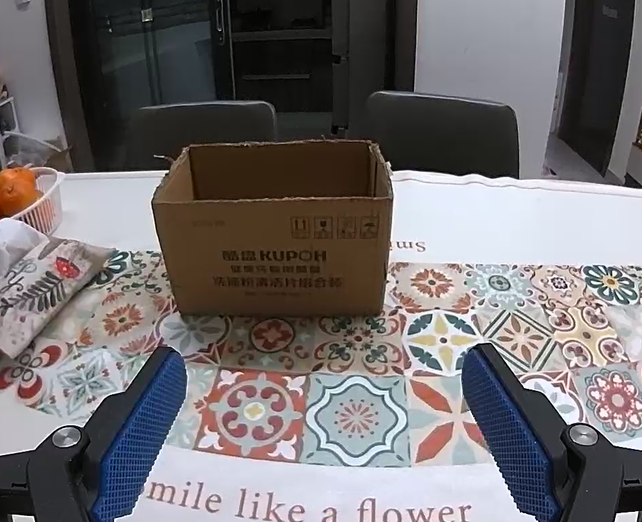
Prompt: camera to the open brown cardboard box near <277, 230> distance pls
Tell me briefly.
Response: Its depth is about 1.3 feet.

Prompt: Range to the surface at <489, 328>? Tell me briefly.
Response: Approximately 1.4 feet.

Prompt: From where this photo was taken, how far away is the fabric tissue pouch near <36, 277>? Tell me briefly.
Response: It's 1.4 feet away.

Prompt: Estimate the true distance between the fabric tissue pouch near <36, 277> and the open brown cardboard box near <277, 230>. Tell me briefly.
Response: My estimate is 1.0 feet.

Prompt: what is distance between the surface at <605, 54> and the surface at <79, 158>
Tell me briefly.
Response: The distance is about 11.7 feet.

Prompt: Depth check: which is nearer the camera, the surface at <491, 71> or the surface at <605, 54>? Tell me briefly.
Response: Closer: the surface at <491, 71>

